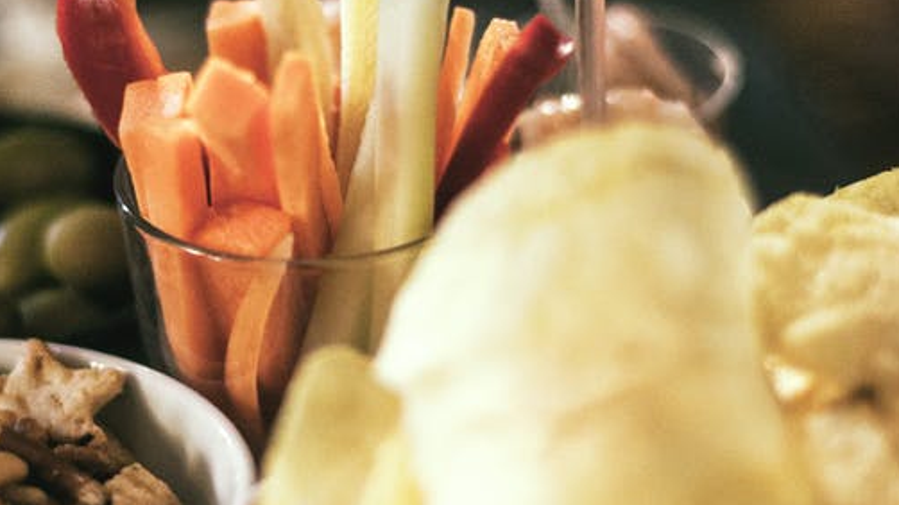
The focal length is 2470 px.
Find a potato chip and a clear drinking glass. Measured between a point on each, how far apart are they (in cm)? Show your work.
Potato chip: at (582, 409), depth ~ 30.1 cm
Clear drinking glass: at (249, 310), depth ~ 38.3 cm
Offset across the image ~ 4.1 cm
Depth offset = 38.3 - 30.1 = 8.2 cm
Total distance = sqrt(offset across the image**2 + depth offset**2) = sqrt(4.1**2 + 8.2**2) = 9.2 cm
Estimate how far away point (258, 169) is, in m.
0.383
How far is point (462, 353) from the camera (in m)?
0.310
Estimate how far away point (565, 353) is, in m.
0.304
